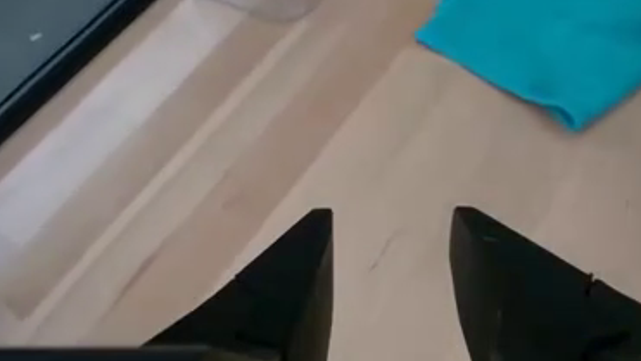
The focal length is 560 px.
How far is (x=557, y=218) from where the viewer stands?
306 millimetres

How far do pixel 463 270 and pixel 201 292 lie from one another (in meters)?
0.267

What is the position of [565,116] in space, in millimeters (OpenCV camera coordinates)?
(147, -38, 328)

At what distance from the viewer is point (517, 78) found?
0.352 meters

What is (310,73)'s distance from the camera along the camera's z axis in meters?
0.410

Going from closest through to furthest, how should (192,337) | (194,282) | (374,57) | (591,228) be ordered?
(192,337) → (591,228) → (194,282) → (374,57)

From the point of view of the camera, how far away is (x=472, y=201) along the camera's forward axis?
0.324 m

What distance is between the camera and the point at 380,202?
33.9 cm

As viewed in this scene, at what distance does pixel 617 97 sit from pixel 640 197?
6.3 centimetres

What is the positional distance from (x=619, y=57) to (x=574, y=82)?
0.104 ft

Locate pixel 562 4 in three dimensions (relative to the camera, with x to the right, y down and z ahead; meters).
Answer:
(0.160, -0.117, 0.357)

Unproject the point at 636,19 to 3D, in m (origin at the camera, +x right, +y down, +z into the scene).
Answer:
(0.197, -0.100, 0.334)

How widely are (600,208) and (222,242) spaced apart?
0.727ft

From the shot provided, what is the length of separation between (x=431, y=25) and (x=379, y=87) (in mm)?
62

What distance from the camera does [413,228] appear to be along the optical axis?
0.324m

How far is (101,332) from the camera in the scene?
34.0 cm

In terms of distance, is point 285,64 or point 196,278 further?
point 285,64

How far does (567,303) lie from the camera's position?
68 mm

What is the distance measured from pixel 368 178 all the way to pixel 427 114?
5.9 centimetres

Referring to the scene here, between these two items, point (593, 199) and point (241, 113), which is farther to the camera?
point (241, 113)

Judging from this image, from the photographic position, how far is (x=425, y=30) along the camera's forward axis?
0.396 meters

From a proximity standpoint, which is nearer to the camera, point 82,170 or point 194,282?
point 194,282

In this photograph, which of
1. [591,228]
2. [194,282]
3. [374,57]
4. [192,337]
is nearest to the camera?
[192,337]
